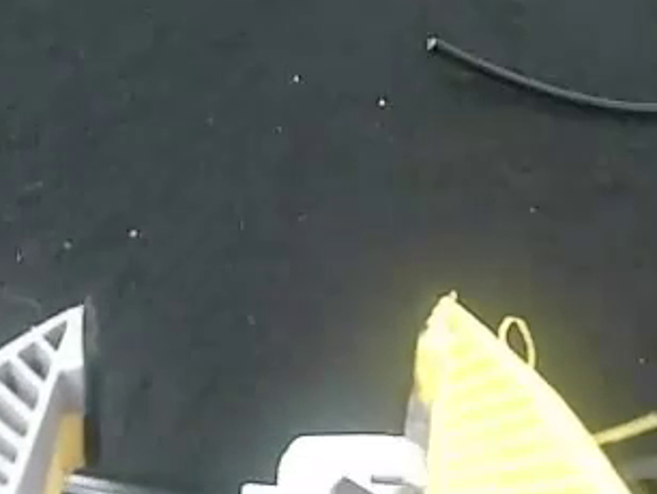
Prompt: What's the range from the camera to pixel (325, 275)? A rough figure will do. Tell me briefly.
Response: Depth: 23cm.

Prompt: From this vantage point, how far off is pixel (466, 218)? A rough figure will do. Tell me briefly.
Response: The camera is 24cm from pixel (466, 218).

Prompt: I want to know how far pixel (494, 144) is from the camera. A rough figure will do. Tell me briefly.
Response: It's about 26cm away.

Prompt: What's the camera depth reading for pixel (44, 372)? A rough figure will do. Tell me briefly.
Response: Around 11cm.

